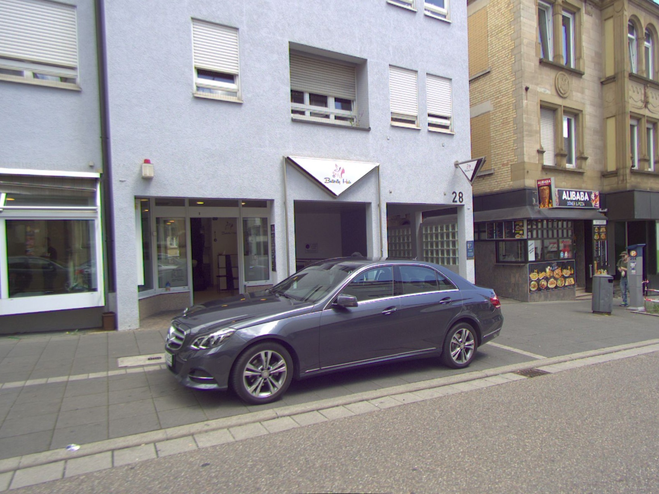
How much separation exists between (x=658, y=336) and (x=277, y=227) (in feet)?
26.4

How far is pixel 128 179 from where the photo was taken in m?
7.55

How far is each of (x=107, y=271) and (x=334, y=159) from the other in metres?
5.15

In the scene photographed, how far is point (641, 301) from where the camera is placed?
11.5 meters

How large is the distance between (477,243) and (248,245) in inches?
323

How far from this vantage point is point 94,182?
7.65 metres

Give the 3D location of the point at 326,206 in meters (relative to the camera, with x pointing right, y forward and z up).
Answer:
(-0.10, 17.86, 1.73)

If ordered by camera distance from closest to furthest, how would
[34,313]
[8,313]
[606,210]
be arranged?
1. [8,313]
2. [34,313]
3. [606,210]

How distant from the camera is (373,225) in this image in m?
10.1

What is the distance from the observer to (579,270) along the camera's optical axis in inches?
589

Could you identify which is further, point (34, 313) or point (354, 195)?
point (354, 195)

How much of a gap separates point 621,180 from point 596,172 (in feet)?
2.92

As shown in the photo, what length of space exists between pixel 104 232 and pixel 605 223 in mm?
16614

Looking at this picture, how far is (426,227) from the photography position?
13.3m

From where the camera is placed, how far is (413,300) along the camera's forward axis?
5.08 m

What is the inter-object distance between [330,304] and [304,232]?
12853 millimetres

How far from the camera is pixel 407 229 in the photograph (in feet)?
46.6

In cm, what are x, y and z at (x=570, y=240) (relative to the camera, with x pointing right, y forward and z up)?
(922, 1514, 23)

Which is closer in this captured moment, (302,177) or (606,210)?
(302,177)

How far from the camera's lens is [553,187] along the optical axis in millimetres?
13328

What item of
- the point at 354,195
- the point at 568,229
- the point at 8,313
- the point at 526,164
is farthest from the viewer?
the point at 568,229

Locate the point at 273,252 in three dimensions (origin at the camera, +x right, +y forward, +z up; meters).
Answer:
(-1.20, 8.84, -0.12)
